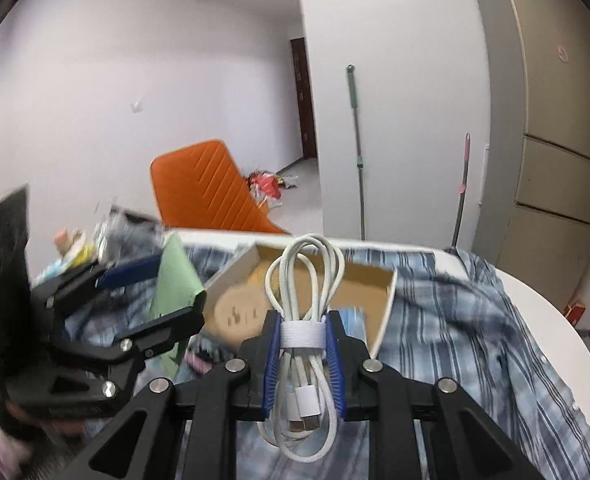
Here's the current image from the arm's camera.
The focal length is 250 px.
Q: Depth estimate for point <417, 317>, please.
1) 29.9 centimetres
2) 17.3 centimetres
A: 1) 29.9 centimetres
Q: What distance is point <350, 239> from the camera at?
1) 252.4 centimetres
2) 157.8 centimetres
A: 2) 157.8 centimetres
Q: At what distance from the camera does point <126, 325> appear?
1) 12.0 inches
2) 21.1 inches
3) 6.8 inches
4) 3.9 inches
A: 1) 12.0 inches
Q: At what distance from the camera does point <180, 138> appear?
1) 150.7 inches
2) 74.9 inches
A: 2) 74.9 inches
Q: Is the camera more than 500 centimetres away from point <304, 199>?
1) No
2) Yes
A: 1) No
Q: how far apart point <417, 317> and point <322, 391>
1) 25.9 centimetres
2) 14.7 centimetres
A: 1) 25.9 centimetres
